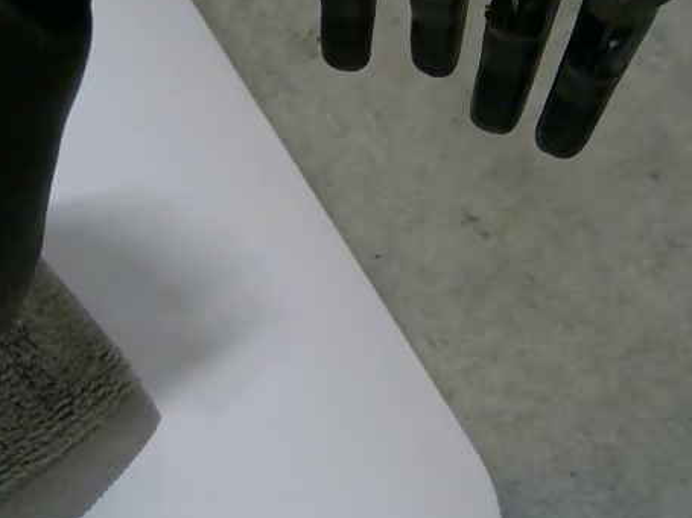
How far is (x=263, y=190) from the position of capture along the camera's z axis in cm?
43.9

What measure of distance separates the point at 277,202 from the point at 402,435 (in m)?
0.193

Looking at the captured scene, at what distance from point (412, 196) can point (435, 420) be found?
0.194 metres

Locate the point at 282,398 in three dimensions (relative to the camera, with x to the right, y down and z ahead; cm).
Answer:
(-3.3, 7.2, 30.3)

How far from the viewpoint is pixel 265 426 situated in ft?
0.911

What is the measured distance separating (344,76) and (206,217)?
0.240 metres

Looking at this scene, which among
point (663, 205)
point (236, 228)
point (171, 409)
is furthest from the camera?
point (663, 205)

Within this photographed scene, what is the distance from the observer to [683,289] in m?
0.500

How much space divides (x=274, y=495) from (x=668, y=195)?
0.400 metres

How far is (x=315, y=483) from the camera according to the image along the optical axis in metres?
0.289

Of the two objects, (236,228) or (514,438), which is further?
(514,438)

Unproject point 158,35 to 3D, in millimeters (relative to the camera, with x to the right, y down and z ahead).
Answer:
(-132, -157, 421)

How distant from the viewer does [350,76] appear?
51.9cm

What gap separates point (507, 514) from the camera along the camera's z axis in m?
0.577

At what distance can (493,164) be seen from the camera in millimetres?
511

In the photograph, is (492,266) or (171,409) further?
(492,266)

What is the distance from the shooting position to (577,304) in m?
0.521

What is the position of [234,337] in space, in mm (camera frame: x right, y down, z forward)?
(-55, 39, 295)

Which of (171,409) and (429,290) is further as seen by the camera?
(429,290)

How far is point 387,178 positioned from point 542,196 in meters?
0.131

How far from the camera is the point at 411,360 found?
535 millimetres

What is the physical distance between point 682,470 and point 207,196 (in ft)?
1.561

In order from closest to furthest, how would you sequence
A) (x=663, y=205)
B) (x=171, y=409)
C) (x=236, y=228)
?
(x=171, y=409) < (x=236, y=228) < (x=663, y=205)
